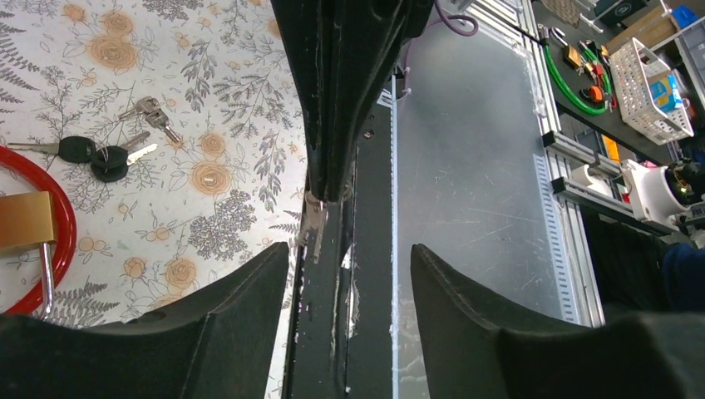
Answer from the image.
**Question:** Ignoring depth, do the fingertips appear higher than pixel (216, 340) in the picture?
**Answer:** yes

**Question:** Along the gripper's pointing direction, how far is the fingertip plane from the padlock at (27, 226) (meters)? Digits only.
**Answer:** 0.084

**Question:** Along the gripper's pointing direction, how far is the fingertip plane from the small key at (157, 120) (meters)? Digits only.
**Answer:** 0.231

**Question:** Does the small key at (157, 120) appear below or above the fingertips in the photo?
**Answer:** above

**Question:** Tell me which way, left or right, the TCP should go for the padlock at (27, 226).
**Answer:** left

